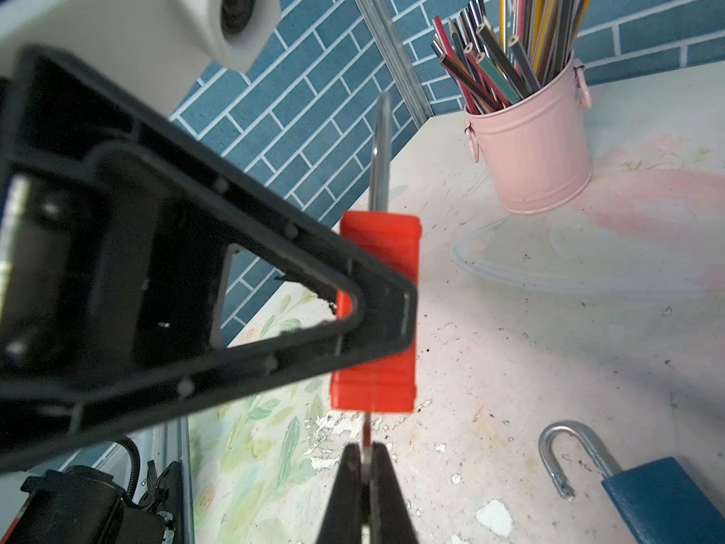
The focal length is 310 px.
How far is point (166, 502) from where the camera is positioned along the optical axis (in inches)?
14.74

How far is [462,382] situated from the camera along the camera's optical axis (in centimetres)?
26.2

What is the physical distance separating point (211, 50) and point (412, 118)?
69.5 centimetres

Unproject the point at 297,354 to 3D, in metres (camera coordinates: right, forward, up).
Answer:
(-0.013, 0.062, -0.016)

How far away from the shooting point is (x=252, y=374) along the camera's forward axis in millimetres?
59

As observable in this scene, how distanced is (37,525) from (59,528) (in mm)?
15

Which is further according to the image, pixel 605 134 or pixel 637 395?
pixel 605 134

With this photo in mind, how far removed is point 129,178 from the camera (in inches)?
2.26

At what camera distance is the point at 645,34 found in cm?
37.4

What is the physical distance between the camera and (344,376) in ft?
0.219

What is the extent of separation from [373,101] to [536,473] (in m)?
0.670

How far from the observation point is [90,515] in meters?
0.279

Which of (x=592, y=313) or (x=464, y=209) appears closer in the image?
(x=592, y=313)

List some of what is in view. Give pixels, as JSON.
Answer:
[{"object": "key", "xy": [366, 426]}]

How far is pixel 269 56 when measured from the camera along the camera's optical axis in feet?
1.812

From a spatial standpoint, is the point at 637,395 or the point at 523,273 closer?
the point at 637,395

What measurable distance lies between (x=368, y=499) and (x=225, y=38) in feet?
0.443

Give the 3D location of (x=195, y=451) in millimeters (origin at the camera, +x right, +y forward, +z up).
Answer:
(-238, 426, -240)
